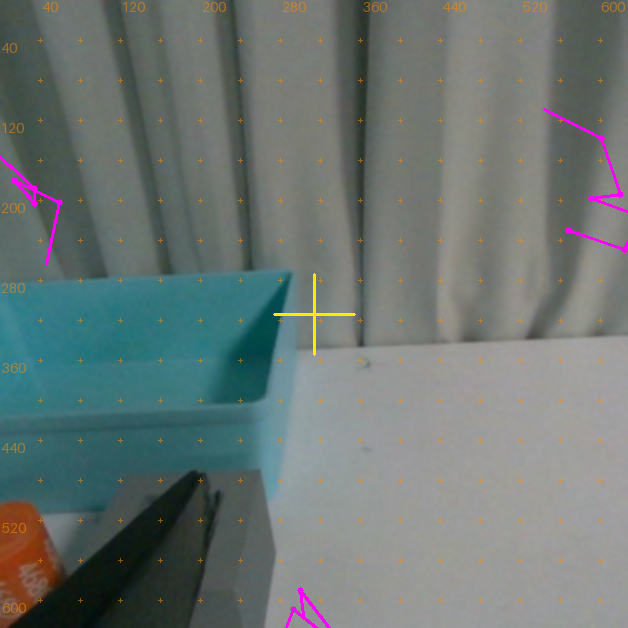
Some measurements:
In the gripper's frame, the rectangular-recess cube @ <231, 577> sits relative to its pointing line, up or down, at 0.182 metres down.
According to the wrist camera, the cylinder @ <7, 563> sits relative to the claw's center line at 0.195 metres down.
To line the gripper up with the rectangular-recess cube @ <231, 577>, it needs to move 0.081 metres left.
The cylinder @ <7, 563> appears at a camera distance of 0.319 metres.
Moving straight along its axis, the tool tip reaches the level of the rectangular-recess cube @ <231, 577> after 0.120 metres.
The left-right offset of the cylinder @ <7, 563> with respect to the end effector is 0.214 metres left.
